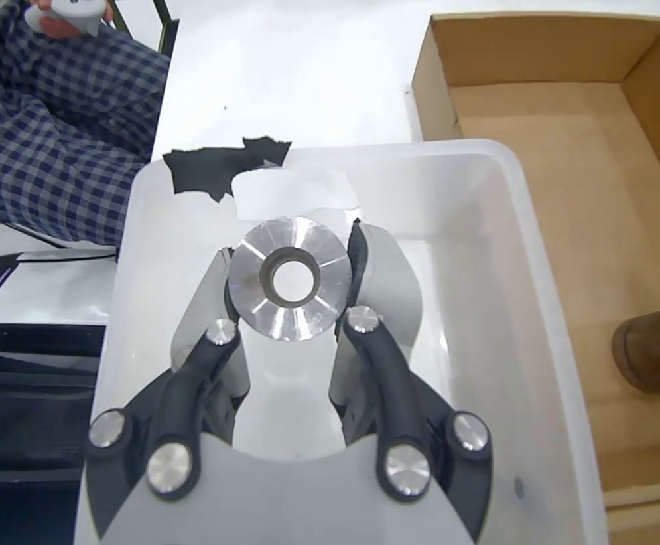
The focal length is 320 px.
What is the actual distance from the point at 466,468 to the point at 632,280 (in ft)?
0.845

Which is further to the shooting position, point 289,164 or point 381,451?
point 289,164

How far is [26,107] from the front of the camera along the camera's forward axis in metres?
0.357

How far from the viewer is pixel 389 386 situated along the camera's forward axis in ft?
0.249

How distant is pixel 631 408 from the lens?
0.689ft

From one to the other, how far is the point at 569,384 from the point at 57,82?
2.040 ft

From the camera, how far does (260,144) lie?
15.2cm

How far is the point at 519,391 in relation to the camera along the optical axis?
0.152m

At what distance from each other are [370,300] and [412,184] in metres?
0.107

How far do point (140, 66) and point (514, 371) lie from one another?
21.64 inches

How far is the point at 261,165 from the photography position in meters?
0.160

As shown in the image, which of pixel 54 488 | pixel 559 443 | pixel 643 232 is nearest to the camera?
pixel 559 443

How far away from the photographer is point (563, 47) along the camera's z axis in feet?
0.841

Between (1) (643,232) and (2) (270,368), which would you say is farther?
(1) (643,232)

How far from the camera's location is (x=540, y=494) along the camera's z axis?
0.450 ft

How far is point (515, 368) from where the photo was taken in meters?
0.155

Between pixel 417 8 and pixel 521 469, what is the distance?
1.402ft

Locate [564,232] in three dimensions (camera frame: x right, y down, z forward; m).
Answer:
(0.179, -0.030, 0.246)

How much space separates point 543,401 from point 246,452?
170mm

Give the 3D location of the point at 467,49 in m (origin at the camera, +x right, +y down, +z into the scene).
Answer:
(0.116, -0.187, 0.254)

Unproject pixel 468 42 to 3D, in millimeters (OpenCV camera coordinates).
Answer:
(115, -189, 248)

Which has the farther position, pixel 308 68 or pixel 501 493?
pixel 308 68

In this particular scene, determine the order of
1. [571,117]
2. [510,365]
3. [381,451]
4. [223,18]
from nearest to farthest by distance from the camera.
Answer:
[381,451]
[510,365]
[571,117]
[223,18]
